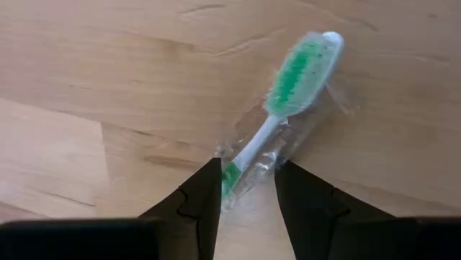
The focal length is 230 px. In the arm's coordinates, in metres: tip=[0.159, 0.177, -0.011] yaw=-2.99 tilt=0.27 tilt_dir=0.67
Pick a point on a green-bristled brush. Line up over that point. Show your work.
Green-bristled brush: at (310, 63)
Spot straight below the gripper: (252, 168)
Offset right in the picture ≈ 0.019 m
Offset up in the picture ≈ 0.049 m
Picture right, in the arm's axes = (cos(yaw), sin(yaw)) = (cos(-2.99), sin(-2.99)) = (-0.989, -0.151)
Picture up, in the arm's axes = (-sin(yaw), cos(yaw)) = (0.151, -0.989)
Move = offset right × picture right + offset up × picture up = 0.019 × (-0.989, -0.151) + 0.049 × (0.151, -0.989) = (-0.011, -0.051) m
Goal = tip + move = (0.159, 0.177) + (-0.011, -0.051) = (0.148, 0.126) m
Length of the move = √((-0.011)² + (-0.051)²) = 0.052 m
Lined up before the move (within 0.02 m)? 0.052 ≥ 0.02, so no
